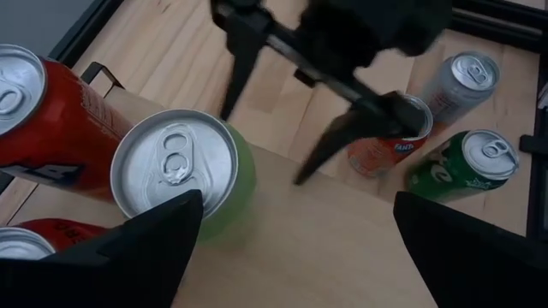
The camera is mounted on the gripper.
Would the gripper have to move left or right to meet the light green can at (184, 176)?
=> Should be left.
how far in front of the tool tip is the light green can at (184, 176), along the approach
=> It's 0.7 cm.
